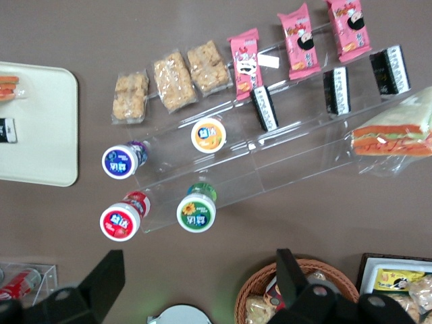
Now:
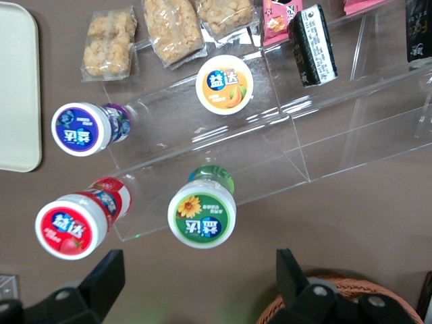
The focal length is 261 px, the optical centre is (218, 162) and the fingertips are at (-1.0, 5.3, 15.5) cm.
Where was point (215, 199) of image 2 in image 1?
[203, 204]
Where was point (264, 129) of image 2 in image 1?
[234, 159]
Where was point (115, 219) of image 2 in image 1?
[142, 217]
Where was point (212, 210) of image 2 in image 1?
[201, 210]
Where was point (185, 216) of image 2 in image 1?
[187, 214]
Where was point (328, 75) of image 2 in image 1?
[272, 126]
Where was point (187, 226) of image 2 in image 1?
[187, 220]
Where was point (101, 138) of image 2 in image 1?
[133, 167]
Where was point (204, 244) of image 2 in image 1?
[197, 229]
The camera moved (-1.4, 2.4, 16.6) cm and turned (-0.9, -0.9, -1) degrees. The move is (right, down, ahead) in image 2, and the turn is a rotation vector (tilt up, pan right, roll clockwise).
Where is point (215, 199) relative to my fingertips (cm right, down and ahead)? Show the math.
In image 1: (203, 204)
Lens distortion: small
With the camera's turn undone = (203, 204) rotated by (0.9, 0.9, 1) degrees = (206, 200)
Parallax in x = 206 − 215 = -9 px, too small to triangulate
Depth by eye ≈ 20.5 cm
Right of the camera = (x − centre x) × depth / focal length = (215 − 218) × 20.5 / 261 = -0.2 cm
Down from the camera = (y − centre y) × depth / focal length = (199 − 162) × 20.5 / 261 = 2.9 cm
Offset = (right, down, depth) − fingertips = (-0.2, 2.9, 20.5) − (-1.0, 5.3, 15.5) = (0.8, -2.4, 5.0) cm
Between the fingers? no
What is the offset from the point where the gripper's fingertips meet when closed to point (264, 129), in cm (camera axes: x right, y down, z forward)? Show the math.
In image 1: (234, 159)
Lens distortion: small
With the camera's turn undone = (234, 159) rotated by (0.9, 0.9, 1) degrees = (238, 155)
Parallax in x = 238 − 264 = -26 px
Pixels from centre = 238 − 218 = 20 px
Depth = (focal length × move right − pixels from centre × move ahead) / parallax = (261 × (-1.4) − 20 × 16.6) / (-26) = (-365.4 − 332) / (-26) = -697.4 / (-26) = 26.8 cm
Right of the camera = (x − centre x) × depth / focal length = (264 − 218) × 26.8 / 261 = 4.7 cm
Down from the camera = (y − centre y) × depth / focal length = (129 − 162) × 26.8 / 261 = -3.4 cm
Offset = (right, down, depth) − fingertips = (4.7, -3.4, 26.8) − (-1.0, 5.3, 15.5) = (5.7, -8.7, 11.3) cm
Between the fingers? no
